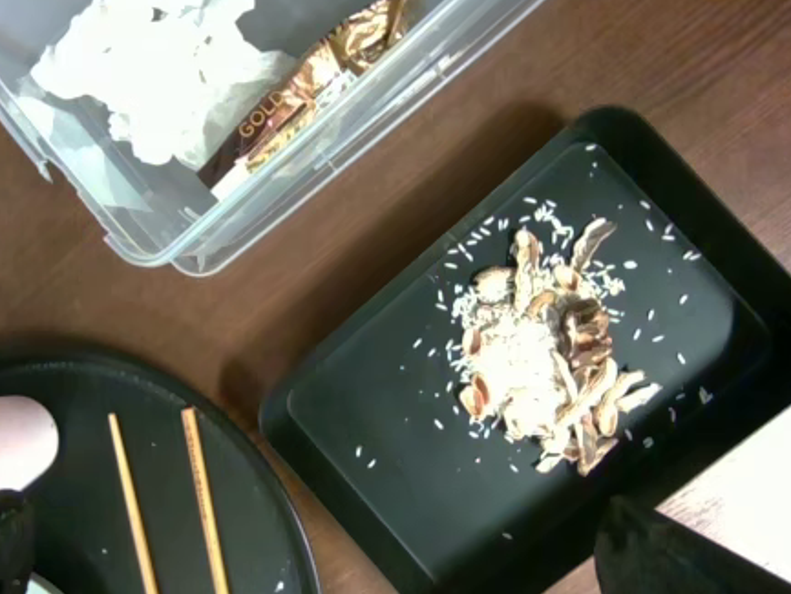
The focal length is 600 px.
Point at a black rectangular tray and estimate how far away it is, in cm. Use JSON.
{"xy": [472, 527], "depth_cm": 36.9}
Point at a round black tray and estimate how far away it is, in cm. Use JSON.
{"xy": [90, 382], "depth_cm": 39.9}
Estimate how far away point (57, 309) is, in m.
0.408
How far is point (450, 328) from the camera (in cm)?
36.6
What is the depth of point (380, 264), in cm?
37.4
